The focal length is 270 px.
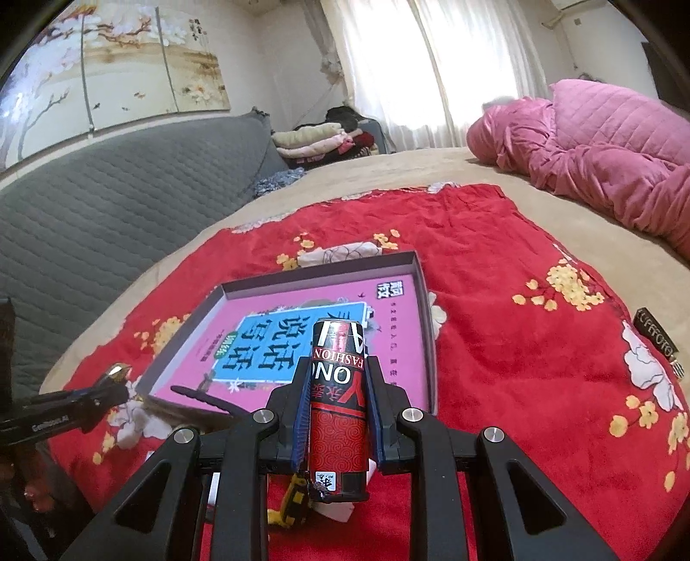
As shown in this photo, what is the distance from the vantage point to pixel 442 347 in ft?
0.721

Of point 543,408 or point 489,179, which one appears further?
point 489,179

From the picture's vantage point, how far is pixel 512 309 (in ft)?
0.738

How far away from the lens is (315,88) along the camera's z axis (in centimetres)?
217.6

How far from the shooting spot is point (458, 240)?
375 mm

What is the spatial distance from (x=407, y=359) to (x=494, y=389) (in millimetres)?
79

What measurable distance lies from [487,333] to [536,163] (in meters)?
0.639

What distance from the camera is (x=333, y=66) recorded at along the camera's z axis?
6.522 feet

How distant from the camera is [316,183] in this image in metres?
1.158

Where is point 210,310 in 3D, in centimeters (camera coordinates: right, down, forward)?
(-19.5, 2.2, 36.6)

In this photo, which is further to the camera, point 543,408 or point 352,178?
point 352,178

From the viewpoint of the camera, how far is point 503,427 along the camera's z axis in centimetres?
14.0

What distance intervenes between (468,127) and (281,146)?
1.845 m

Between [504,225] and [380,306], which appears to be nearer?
[380,306]

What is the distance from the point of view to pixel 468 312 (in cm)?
24.2

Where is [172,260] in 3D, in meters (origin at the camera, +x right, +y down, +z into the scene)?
(-0.555, -0.119, 0.752)

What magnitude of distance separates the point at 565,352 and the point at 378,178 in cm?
90.8
